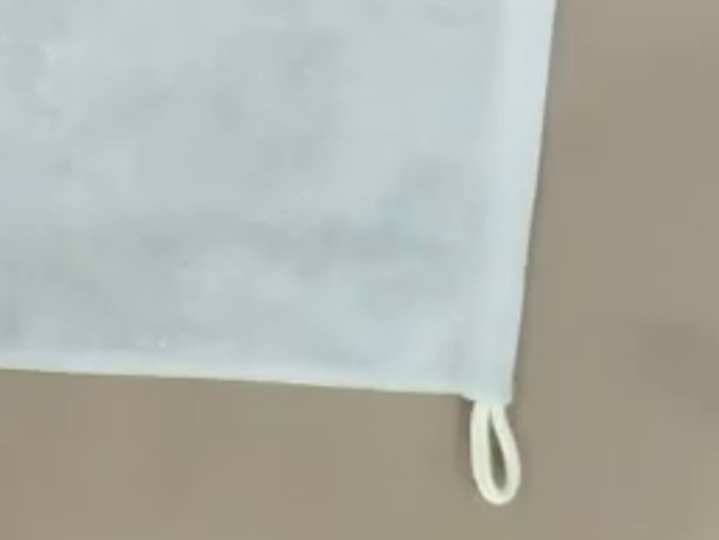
The towel at column 96, row 20 appears at a camera distance of 33.1 cm.
The distance between the lens and the spot at column 401, row 365 is 35.4 cm.
The spot at column 384, row 155 lies at roughly 34.4 cm from the camera.
Seen from the camera, the spot at column 614, row 457 lies at a depth of 36.4 cm.
Along the camera's viewing axis, the spot at column 191, row 281 is 34.5 cm out.
In camera coordinates, the spot at column 432, row 93 has a depth of 34.3 cm.
Looking through the camera, the spot at column 197, row 166 is about 34.0 cm away.
distance from the spot at column 432, row 93 to the spot at column 197, row 166 is roughly 8.3 cm
